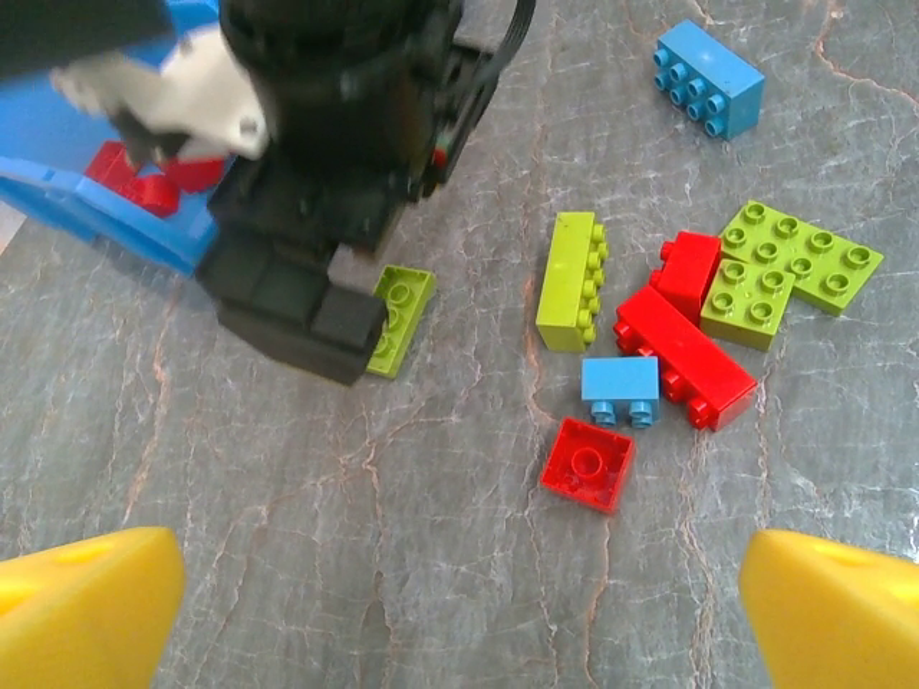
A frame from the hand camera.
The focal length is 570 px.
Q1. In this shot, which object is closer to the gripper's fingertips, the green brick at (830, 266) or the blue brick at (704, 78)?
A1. green brick

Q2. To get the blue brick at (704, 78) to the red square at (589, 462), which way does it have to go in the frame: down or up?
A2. down

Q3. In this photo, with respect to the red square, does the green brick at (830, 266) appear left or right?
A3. right

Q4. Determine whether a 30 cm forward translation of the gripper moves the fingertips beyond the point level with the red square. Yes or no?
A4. Yes.

